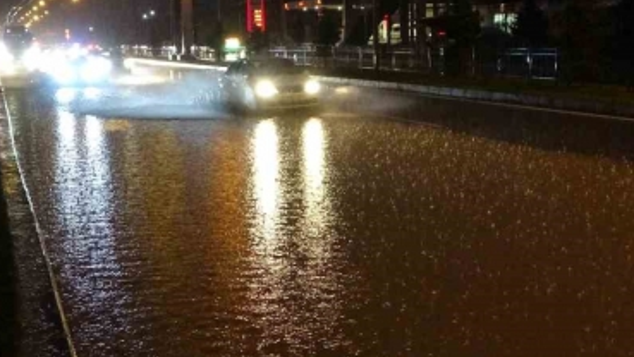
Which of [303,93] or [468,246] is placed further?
[303,93]

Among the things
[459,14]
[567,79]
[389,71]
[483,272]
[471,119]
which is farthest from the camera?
[389,71]

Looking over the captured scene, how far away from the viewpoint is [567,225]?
33.6ft

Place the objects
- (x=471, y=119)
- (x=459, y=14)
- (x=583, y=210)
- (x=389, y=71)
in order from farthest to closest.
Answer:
(x=389, y=71) → (x=459, y=14) → (x=471, y=119) → (x=583, y=210)

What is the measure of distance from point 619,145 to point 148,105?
15591 millimetres

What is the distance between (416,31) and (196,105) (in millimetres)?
24648

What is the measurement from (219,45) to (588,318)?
2459 inches

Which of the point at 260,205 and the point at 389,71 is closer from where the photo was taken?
the point at 260,205

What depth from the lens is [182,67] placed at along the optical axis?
207 ft

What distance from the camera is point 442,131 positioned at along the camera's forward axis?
67.7ft

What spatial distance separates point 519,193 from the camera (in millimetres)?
12345

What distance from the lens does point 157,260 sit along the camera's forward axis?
9220 millimetres

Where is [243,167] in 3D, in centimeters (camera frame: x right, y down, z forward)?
(-107, -16, 1526)

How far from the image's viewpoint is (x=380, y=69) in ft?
159

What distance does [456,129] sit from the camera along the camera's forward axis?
20970 millimetres

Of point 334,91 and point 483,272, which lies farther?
point 334,91

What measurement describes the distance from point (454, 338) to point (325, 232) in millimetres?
3688

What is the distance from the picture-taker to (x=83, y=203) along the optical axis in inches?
491

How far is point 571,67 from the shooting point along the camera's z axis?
33.1 m

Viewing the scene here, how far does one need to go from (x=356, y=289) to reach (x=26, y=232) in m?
3.73

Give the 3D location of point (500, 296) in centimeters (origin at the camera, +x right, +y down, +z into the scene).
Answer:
(132, 85, 765)

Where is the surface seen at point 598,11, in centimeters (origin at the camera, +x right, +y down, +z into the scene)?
(862, -513, 3229)

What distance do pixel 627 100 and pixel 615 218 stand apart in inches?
653
